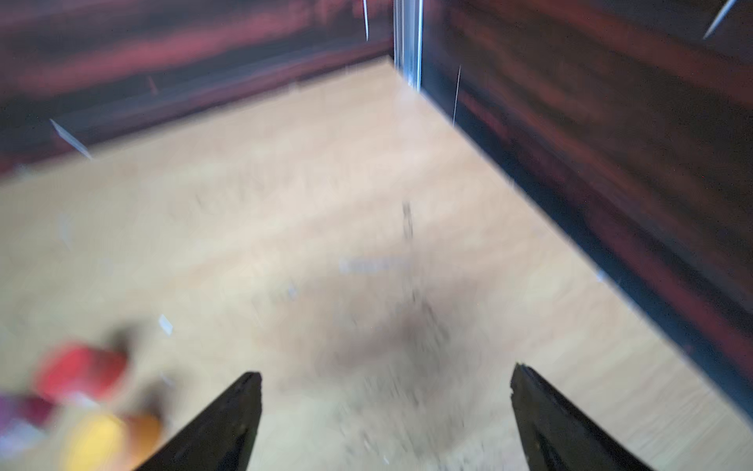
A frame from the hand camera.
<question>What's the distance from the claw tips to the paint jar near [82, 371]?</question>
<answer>About 224 millimeters.</answer>
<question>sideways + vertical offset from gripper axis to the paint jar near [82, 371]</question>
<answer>Left 205 millimeters, then down 71 millimeters.</answer>
